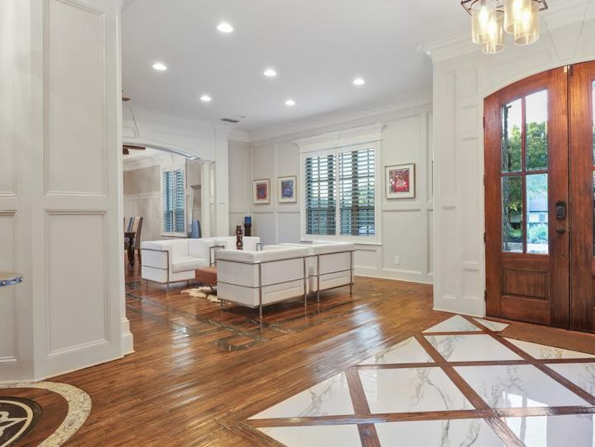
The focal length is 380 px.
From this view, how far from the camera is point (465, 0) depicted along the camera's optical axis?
3.09 meters

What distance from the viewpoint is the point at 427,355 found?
3022mm

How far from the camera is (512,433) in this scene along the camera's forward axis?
1904mm

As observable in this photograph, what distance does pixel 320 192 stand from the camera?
767 cm

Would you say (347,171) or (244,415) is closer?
(244,415)

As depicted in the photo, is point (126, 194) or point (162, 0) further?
point (126, 194)

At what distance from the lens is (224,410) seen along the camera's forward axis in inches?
90.8

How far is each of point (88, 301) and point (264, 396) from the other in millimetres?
1545

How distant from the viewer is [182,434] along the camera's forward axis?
2075 mm

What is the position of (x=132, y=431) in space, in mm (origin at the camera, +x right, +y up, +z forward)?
(-856, -1086, 2129)

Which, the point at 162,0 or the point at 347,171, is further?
the point at 347,171

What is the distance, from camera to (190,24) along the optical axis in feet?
12.8

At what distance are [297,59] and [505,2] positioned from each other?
283 cm

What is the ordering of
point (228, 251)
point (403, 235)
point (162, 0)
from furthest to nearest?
1. point (403, 235)
2. point (228, 251)
3. point (162, 0)

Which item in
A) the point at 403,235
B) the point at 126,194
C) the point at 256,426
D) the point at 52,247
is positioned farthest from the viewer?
the point at 126,194

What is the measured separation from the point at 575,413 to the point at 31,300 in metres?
3.46

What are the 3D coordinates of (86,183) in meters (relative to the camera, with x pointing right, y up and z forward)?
(-1.55, 0.30, 2.99)

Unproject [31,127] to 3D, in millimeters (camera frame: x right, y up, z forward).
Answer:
(-1777, 652, 2748)

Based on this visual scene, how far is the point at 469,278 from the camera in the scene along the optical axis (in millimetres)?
4097

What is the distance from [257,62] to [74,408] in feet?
13.2

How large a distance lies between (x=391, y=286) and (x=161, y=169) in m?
7.21

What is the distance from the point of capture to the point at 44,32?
9.07 ft

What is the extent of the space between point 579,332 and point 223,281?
12.0 ft
